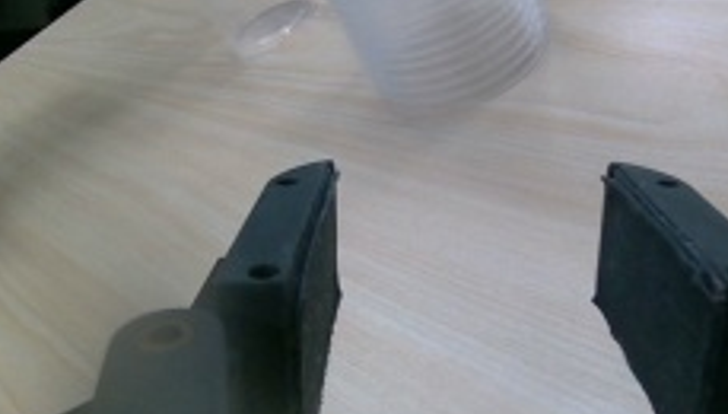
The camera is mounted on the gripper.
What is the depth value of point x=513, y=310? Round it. About 17 cm
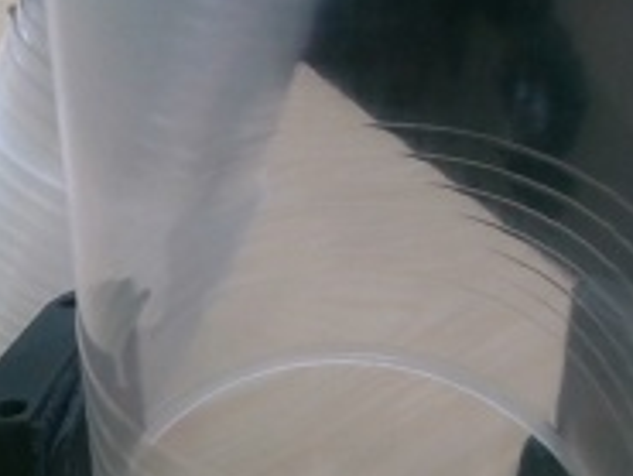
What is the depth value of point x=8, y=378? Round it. About 7 cm
